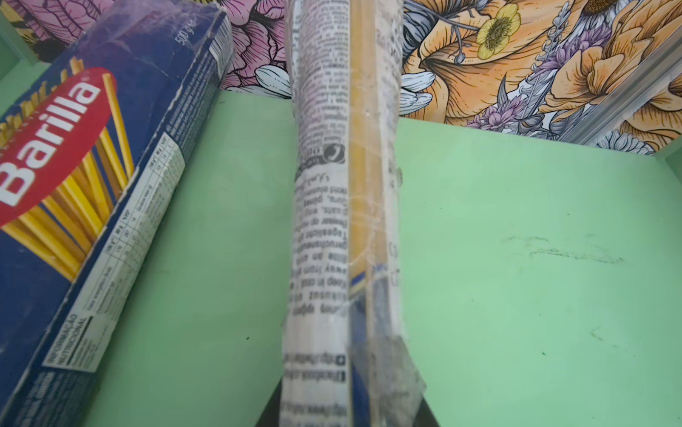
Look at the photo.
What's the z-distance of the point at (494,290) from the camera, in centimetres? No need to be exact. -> Its depth is about 16 centimetres.
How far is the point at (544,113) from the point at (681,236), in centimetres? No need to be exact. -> ~42 centimetres
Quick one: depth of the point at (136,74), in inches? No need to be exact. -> Estimated at 6 inches.
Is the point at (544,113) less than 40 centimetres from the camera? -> no
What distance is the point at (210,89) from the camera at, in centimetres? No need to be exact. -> The camera is 18 centimetres from the point at (210,89).
